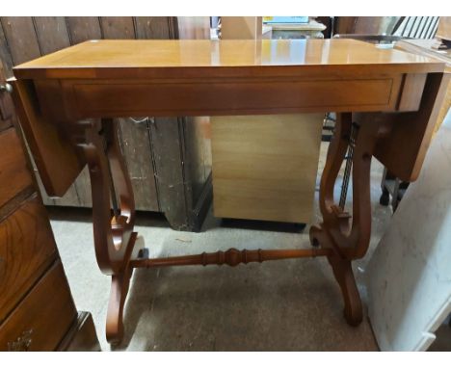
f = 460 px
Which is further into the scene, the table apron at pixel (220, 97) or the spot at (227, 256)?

the spot at (227, 256)

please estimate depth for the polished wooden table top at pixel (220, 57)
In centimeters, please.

98.2 centimeters

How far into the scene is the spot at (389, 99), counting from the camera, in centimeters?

96.0 centimeters

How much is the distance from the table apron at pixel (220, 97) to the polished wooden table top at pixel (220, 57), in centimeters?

11.5 centimeters

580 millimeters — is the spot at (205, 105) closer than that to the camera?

no

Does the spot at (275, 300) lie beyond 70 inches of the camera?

no

